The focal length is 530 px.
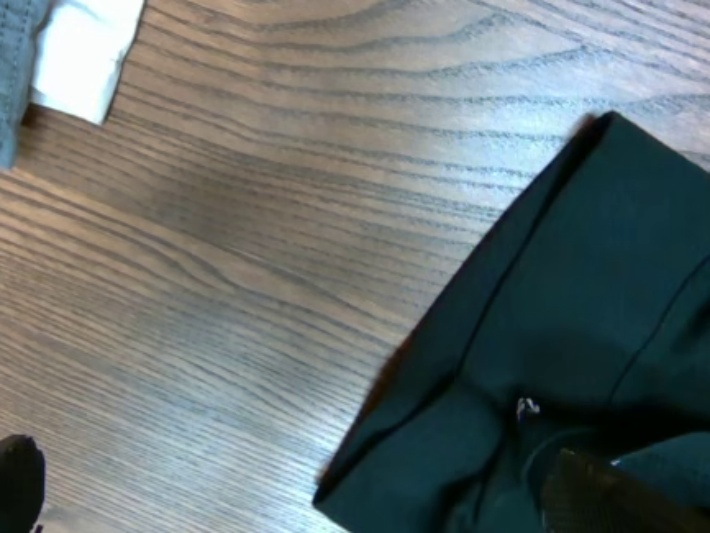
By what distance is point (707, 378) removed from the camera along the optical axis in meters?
0.224

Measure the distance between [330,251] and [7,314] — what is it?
0.154 meters

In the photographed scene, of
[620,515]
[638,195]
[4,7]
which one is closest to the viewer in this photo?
[620,515]

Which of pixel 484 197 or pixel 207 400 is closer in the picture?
pixel 484 197

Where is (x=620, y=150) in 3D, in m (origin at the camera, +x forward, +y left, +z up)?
(0.201, -0.094, 0.041)

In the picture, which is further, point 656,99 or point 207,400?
point 207,400

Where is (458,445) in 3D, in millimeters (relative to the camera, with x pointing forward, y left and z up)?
(223, -42, -74)

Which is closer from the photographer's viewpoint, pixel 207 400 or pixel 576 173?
pixel 576 173

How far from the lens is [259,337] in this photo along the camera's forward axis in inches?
9.10

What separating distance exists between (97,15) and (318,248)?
0.403 ft

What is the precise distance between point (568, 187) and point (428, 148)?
53 millimetres

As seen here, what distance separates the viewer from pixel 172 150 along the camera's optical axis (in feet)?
0.701

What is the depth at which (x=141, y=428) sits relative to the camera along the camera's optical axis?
0.243m

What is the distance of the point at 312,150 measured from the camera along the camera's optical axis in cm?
21.3

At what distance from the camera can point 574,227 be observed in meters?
0.211

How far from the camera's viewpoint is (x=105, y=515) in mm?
255

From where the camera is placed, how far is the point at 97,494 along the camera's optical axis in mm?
252

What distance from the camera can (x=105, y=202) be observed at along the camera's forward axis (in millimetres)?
219

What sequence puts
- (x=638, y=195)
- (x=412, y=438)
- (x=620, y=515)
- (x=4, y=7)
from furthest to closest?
(x=412, y=438) > (x=638, y=195) > (x=4, y=7) > (x=620, y=515)

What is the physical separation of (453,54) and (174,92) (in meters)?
0.109

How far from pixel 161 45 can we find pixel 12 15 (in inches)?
2.07

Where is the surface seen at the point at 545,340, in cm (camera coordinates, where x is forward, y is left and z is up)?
(22.2, -7.6, -3.0)
